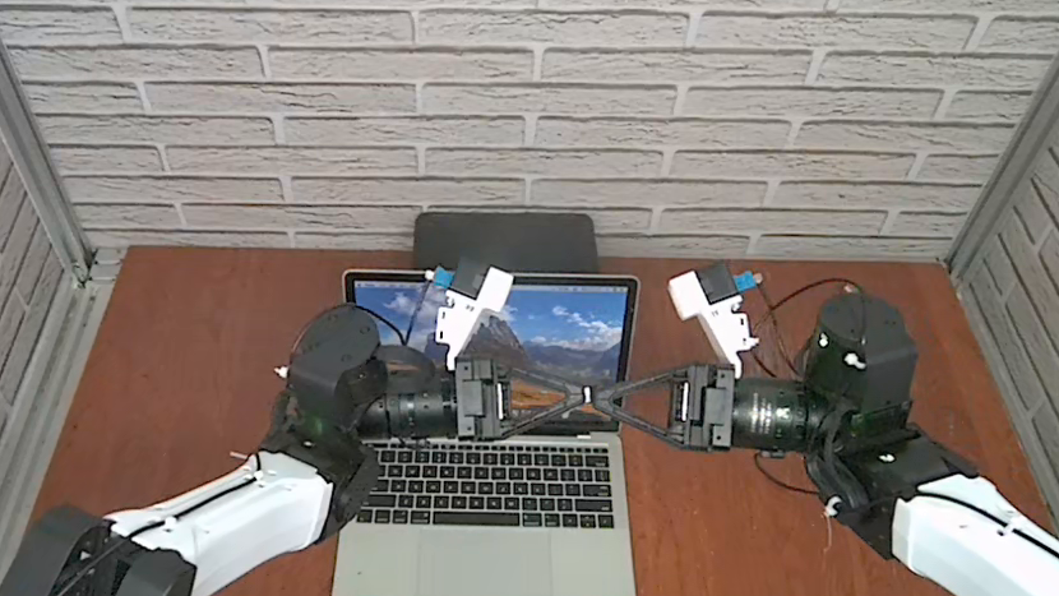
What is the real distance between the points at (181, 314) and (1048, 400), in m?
1.054
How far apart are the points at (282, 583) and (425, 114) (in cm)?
55.8
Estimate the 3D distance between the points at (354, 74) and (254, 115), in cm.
13.8
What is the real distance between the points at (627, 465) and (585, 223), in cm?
34.0
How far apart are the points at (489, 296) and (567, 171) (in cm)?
47.8
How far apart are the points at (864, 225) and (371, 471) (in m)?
0.835
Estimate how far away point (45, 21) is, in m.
1.004
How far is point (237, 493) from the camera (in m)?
0.599
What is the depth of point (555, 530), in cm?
96.9
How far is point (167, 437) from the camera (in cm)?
105.0
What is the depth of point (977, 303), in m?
1.245
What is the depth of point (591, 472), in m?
1.016
